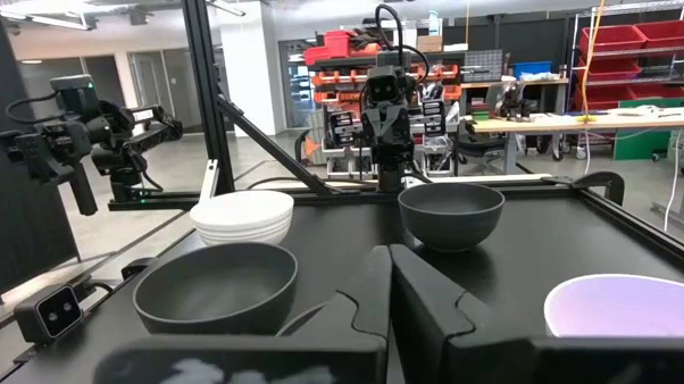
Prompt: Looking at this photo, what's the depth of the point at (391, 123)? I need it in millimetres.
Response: 555 mm.

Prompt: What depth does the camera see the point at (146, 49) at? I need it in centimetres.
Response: 520.5 cm.

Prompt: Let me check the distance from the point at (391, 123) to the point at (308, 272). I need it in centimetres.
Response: 25.1 cm.

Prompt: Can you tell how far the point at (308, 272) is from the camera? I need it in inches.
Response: 20.3 in.

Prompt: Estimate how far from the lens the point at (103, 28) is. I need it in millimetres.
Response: 5121 mm.

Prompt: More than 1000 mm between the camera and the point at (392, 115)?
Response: No.

